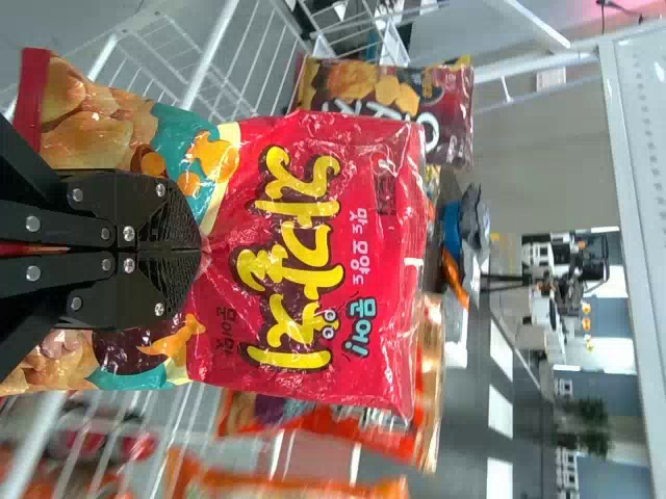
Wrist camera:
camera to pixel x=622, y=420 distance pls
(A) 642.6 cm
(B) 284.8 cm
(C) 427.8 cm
A
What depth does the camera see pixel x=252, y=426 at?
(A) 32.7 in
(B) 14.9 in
B
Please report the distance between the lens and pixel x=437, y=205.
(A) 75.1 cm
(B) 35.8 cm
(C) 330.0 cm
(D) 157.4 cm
D
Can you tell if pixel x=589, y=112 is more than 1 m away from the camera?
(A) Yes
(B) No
A
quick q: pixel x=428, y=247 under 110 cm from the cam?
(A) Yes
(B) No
B
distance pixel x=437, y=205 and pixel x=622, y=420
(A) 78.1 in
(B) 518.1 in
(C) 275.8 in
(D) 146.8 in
C
